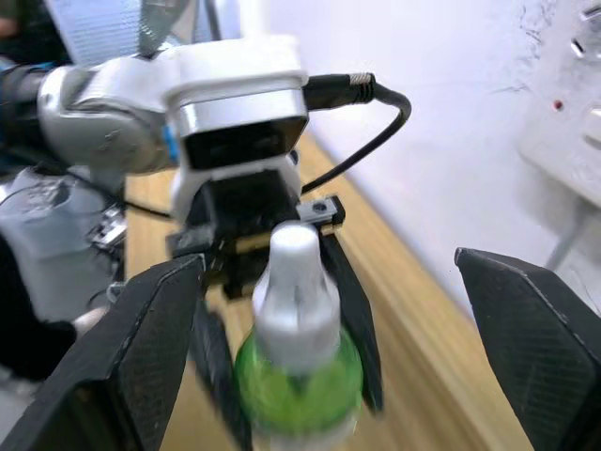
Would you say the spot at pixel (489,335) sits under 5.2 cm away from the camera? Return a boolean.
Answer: false
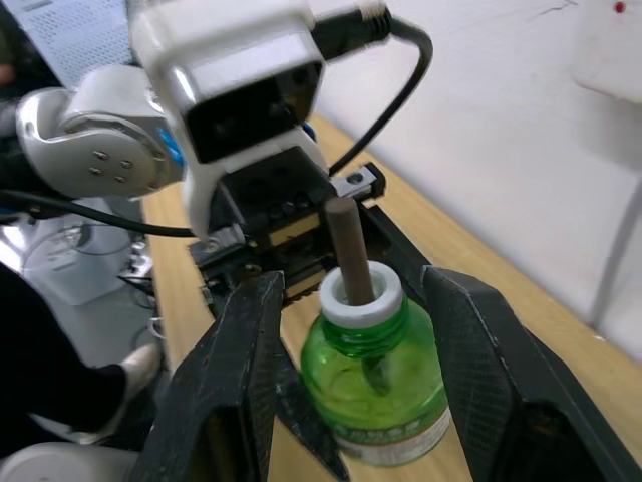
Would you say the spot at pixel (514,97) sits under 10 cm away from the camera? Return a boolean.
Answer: false
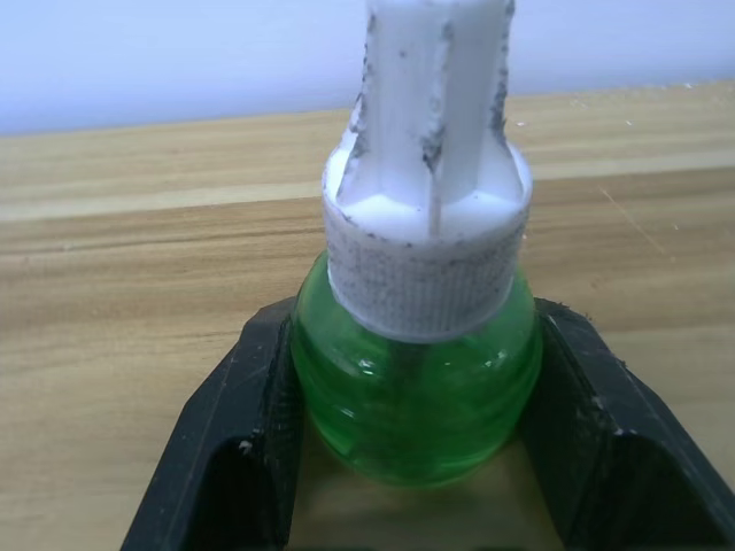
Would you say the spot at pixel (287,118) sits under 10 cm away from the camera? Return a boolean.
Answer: false
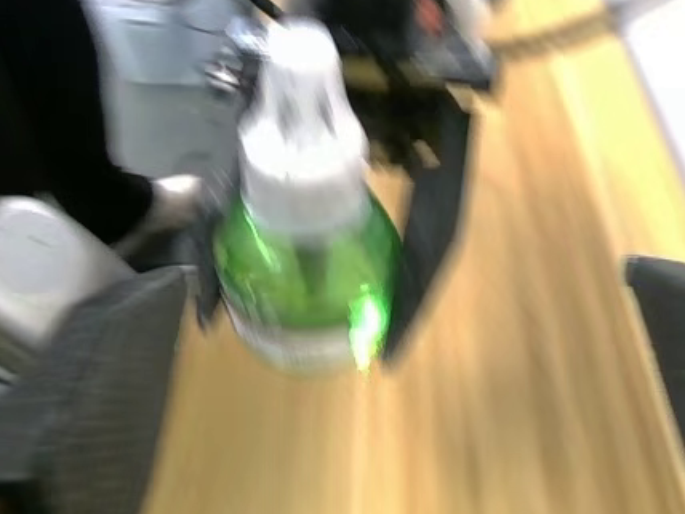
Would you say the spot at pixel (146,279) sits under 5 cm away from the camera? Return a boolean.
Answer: false
